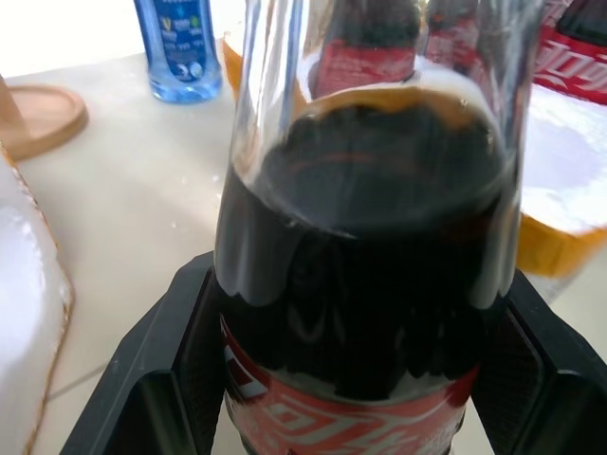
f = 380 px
How far from the spot at x=204, y=94 is the spot at x=71, y=95?
[a] 80 millimeters
[b] 129 millimeters
[b]
What's the z-distance of the spot at x=71, y=95 from the camera?
[a] 224 millimeters
[b] 138 millimeters
[c] 362 millimeters
[c]
Is the separation between the spot at x=458, y=411 and the camera under 30 millimeters?
[a] No
[b] Yes
[a]
What's the camera's distance to the spot at x=249, y=435?
[a] 43 millimeters
[b] 70 millimeters
[b]
